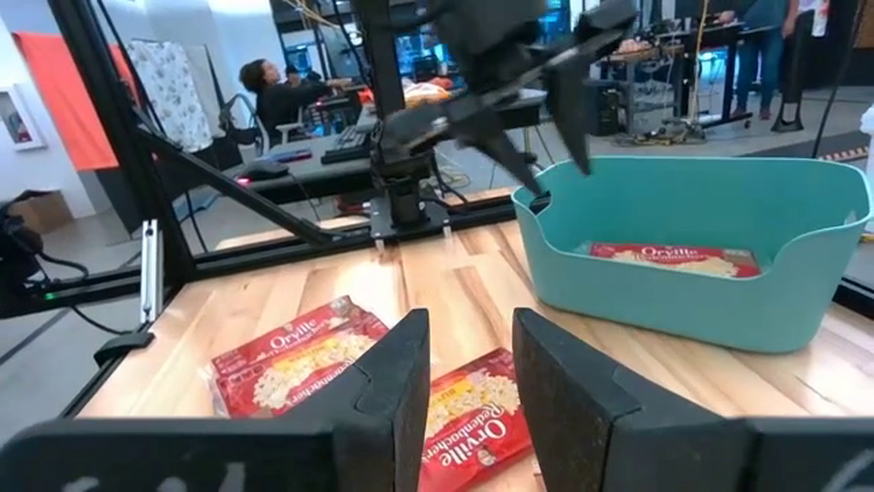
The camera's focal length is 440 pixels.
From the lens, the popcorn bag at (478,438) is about 311 millimeters away.
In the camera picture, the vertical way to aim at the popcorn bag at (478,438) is down.
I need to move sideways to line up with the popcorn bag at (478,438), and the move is 20 millimeters to the right.
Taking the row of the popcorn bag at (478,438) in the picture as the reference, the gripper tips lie above it.
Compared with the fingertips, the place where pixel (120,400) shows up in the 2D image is lower.
